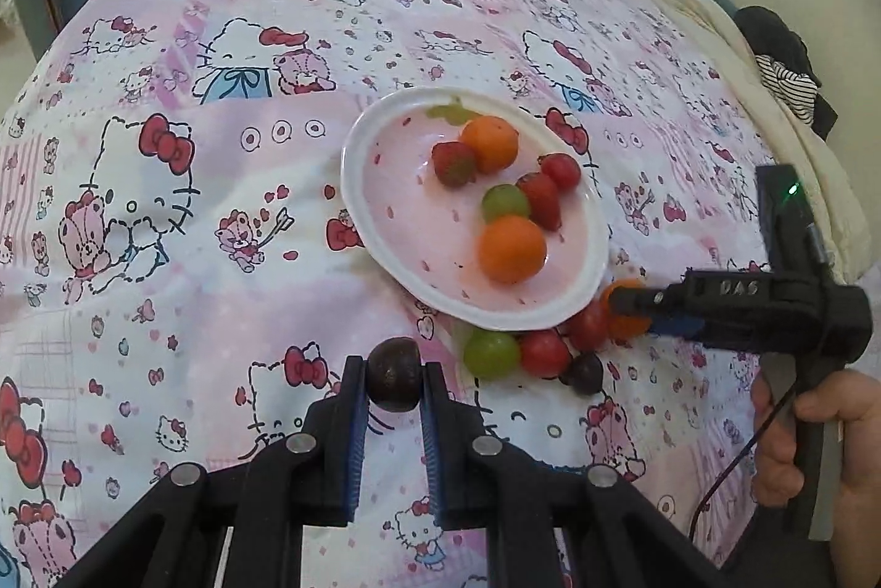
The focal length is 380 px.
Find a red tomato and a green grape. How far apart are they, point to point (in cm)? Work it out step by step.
Red tomato: pixel (545, 357), depth ≈ 20.2 cm
Green grape: pixel (490, 357), depth ≈ 19.8 cm
Difference across the image ≈ 3.4 cm
Depth difference = 20.2 - 19.8 = 0.4 cm
Distance = sqrt(difference across the image^2 + depth difference^2) = sqrt(3.4^2 + 0.4^2) = 3.4 cm
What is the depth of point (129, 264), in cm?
18.2
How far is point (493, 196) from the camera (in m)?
0.24
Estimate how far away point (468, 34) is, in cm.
34.6
